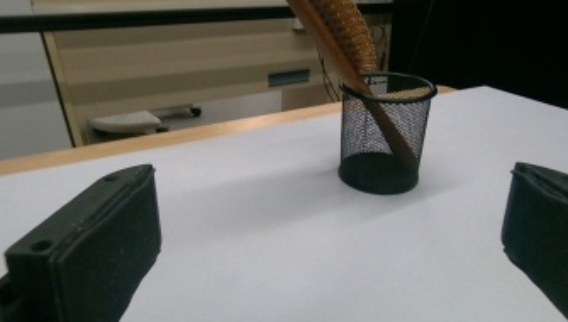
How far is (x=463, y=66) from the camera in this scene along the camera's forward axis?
1584mm

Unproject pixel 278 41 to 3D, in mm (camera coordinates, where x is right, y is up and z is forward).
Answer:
(-21, 511, 1564)

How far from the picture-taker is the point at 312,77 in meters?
1.716

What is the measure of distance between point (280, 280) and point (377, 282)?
0.219ft

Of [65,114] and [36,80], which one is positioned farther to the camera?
[65,114]

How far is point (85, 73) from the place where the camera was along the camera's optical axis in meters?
1.302

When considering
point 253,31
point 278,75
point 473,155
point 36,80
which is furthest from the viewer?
point 278,75

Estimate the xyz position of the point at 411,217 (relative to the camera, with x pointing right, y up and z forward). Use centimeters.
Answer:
(11.1, -5.0, 32.0)

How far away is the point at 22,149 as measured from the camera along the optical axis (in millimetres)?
1280

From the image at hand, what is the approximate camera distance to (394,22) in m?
1.496

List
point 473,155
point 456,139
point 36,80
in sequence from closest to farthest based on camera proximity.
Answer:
point 473,155, point 456,139, point 36,80

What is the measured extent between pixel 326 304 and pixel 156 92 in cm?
137.1

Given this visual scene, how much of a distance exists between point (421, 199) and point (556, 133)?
0.286 m

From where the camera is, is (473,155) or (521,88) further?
(521,88)

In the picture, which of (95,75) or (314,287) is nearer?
(314,287)

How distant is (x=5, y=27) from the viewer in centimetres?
90.1

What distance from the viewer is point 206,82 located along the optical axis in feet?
4.990

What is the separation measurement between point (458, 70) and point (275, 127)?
137.9 cm

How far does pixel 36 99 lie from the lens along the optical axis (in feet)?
4.046

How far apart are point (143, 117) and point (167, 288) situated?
1.872m

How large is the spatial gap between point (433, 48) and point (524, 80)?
360 mm

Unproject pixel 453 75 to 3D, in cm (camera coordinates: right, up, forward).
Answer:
(74.3, 37.6, 158.7)

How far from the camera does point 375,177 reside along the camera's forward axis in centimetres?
34.8
